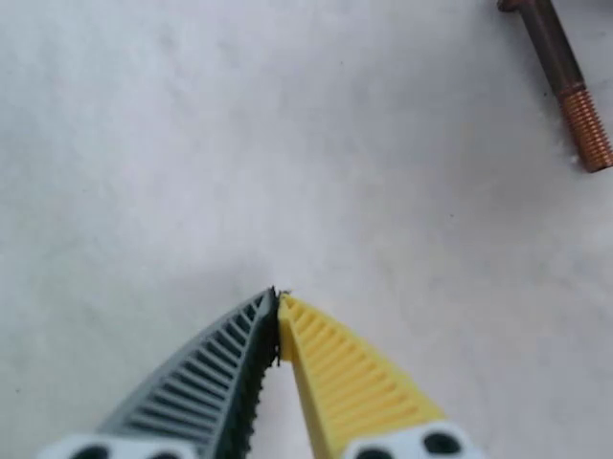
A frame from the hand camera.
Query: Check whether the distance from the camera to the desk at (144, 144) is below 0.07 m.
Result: No.
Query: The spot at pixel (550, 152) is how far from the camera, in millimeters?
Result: Roughly 150 mm from the viewpoint.
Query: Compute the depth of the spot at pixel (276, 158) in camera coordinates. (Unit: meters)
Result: I'd say 0.15 m.
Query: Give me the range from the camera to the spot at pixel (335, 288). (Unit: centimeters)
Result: It's roughly 14 cm from the lens.
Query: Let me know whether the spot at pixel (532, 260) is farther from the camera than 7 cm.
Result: Yes.
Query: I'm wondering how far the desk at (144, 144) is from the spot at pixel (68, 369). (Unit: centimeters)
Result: About 8 cm.
